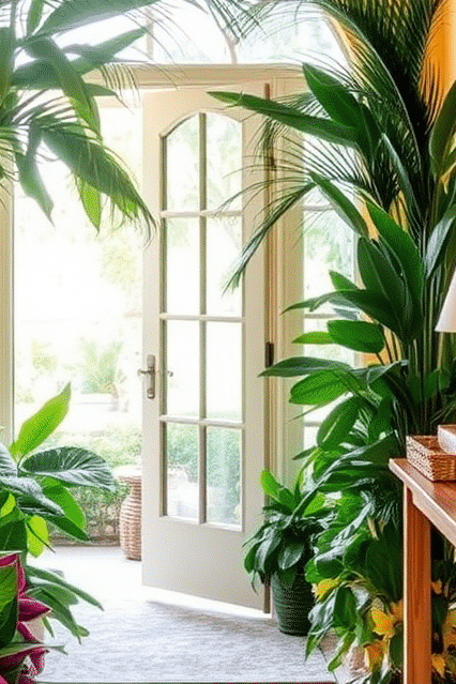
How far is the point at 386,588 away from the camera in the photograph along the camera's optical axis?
3.98 meters

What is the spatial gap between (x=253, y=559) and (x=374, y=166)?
1.69 metres

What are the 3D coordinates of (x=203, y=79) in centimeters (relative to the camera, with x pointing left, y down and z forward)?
(9, -99, 581)

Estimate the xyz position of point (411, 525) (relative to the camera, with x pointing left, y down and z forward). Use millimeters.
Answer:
(-423, 421, 3652)

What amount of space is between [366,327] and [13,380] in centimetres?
245

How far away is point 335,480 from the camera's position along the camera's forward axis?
4015 millimetres

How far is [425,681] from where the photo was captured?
11.9ft

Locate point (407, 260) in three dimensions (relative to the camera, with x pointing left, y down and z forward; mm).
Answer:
(-449, -205, 3919)

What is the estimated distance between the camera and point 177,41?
19.2 ft

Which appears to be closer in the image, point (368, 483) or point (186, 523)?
point (368, 483)

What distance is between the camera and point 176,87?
5789 millimetres

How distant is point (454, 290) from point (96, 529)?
14.2 ft

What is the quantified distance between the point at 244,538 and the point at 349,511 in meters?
1.60

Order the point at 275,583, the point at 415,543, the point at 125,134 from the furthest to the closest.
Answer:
the point at 125,134, the point at 275,583, the point at 415,543

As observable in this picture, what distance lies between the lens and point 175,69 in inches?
229

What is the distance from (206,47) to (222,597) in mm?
2066

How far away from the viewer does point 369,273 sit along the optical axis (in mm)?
3995

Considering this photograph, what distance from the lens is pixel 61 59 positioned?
3.74m

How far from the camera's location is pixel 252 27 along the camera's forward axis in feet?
18.4

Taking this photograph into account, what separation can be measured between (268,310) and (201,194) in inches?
19.8

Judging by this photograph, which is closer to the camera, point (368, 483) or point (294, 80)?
point (368, 483)

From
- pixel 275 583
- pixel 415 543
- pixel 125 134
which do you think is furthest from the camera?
pixel 125 134

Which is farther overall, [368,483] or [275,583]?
[275,583]
